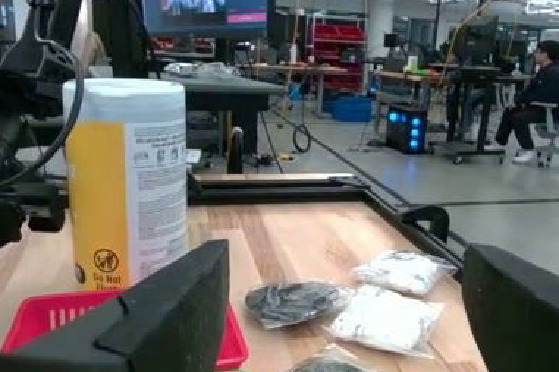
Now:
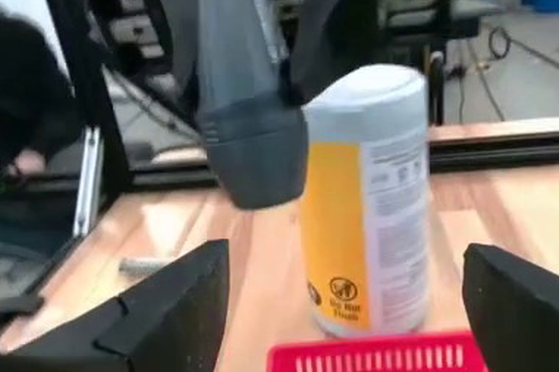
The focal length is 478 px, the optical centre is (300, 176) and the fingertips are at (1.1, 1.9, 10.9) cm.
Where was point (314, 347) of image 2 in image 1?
[68, 299]
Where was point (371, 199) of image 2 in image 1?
[133, 174]
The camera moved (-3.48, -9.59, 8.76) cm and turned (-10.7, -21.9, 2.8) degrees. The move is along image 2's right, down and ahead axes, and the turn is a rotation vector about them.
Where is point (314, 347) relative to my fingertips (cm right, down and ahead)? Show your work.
Match in image 1: (68, 299)
Lens distortion: small
With the camera's turn undone = (68, 299) rotated by (10.7, 21.9, -2.8) degrees = (274, 205)
Parallax in y = 205 − 347 = -142 px
Pixels from centre = 205 − 176 = 29 px
Depth = (focal length × move down − pixels from centre × move ahead) ÷ parallax = (478 × (-9.59) − 29 × 8.76) ÷ (-142) = (-4584.02 − 254.04) ÷ (-142) = -4838.06 ÷ (-142) = 34.1 cm
Right of the camera = (x − centre x) × depth ÷ focal length = (314 − 300) × 34.1 ÷ 478 = 1.0 cm
Down from the camera = (y − centre y) × depth ÷ focal length = (347 − 176) × 34.1 ÷ 478 = 12.2 cm
Offset = (right, down, depth) − fingertips = (1.0, 12.2, 34.1) − (1.1, 1.9, 10.9) = (-0.1, 10.3, 23.2) cm
Between the fingers? no
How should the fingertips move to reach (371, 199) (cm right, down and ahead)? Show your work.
Match in image 1: (133, 174)
Lens distortion: small
With the camera's turn undone = (133, 174) rotated by (10.7, 21.9, -2.8) degrees = (319, 89)
Parallax in y = 89 − 199 = -110 px
Pixels from centre = 89 − 176 = -87 px
Depth = (focal length × move down − pixels from centre × move ahead) ÷ parallax = (478 × (-9.59) − (-87) × 8.76) ÷ (-110) = (-4584.02 − (-762.12)) ÷ (-110) = -3821.9 ÷ (-110) = 34.7 cm
Right of the camera = (x − centre x) × depth ÷ focal length = (371 − 300) × 34.7 ÷ 478 = 5.2 cm
Down from the camera = (y − centre y) × depth ÷ focal length = (199 − 176) × 34.7 ÷ 478 = 1.7 cm
Offset = (right, down, depth) − fingertips = (5.2, 1.7, 34.7) − (1.1, 1.9, 10.9) = (4.1, -0.2, 23.8) cm
Between the fingers? no
